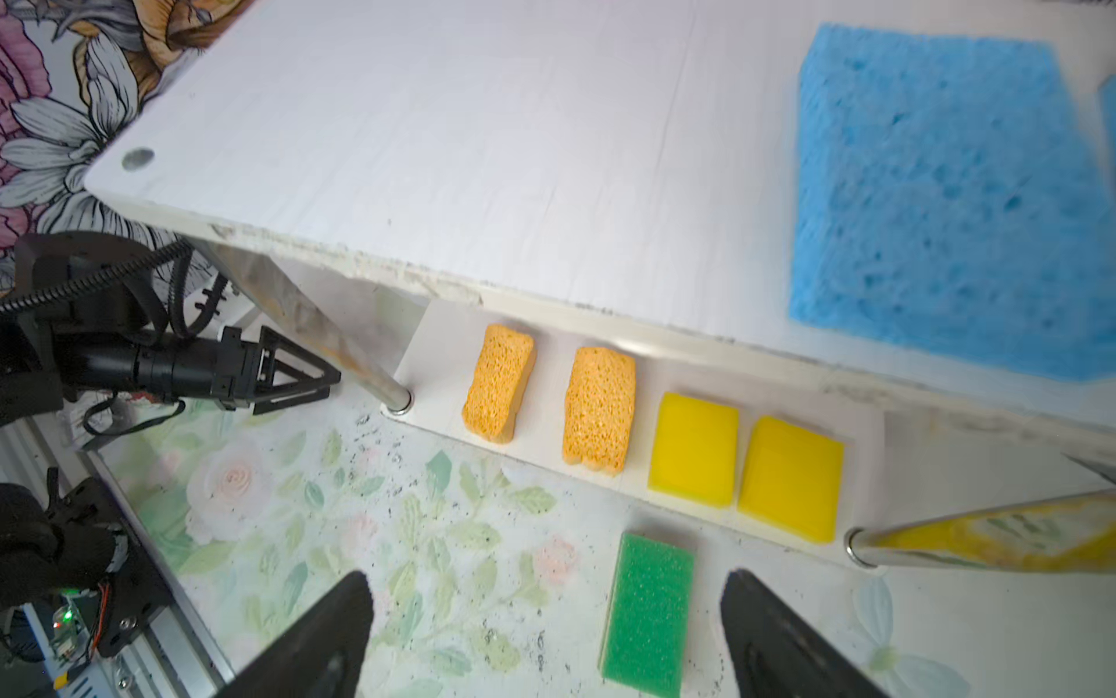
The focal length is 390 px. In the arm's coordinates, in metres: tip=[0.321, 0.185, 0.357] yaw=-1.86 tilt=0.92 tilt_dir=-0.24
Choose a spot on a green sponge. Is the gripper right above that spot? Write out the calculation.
Green sponge: pixel (645, 633)
Going straight down, the gripper lands at: (567, 578)
Gap right in the image ≈ 0.070 m
Gap up in the image ≈ -0.041 m
Image right, in the arm's axes = (cos(yaw), sin(yaw)) = (cos(-1.86), sin(-1.86)) = (-0.285, -0.958)
Image up, in the arm's axes = (-sin(yaw), cos(yaw)) = (0.958, -0.285)
Move = gap right · image right + gap up · image up = 0.070 · (-0.285, -0.958) + (-0.041) · (0.958, -0.285) = (-0.059, -0.055) m
Target = tip + move = (0.321, 0.185) + (-0.059, -0.055) = (0.262, 0.130) m
Length of the move = √((-0.059)² + (-0.055)²) = 0.081 m
Lined up (within 0.02 m)? 0.081 ≥ 0.02, so no
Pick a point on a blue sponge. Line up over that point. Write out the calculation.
Blue sponge: pixel (955, 238)
Going straight down, the gripper lands at: (567, 578)
Gap right in the image ≈ 0.117 m
Gap up in the image ≈ 0.081 m
Image right, in the arm's axes = (cos(yaw), sin(yaw)) = (cos(-1.86), sin(-1.86)) = (-0.285, -0.958)
Image up, in the arm's axes = (-sin(yaw), cos(yaw)) = (0.958, -0.285)
Move = gap right · image right + gap up · image up = 0.117 · (-0.285, -0.958) + 0.081 · (0.958, -0.285) = (0.044, -0.135) m
Target = tip + move = (0.321, 0.185) + (0.044, -0.135) = (0.365, 0.050) m
Length of the move = √(0.044² + (-0.135)²) = 0.142 m
Lined up already (within 0.02 m)? 0.142 ≥ 0.02, so no
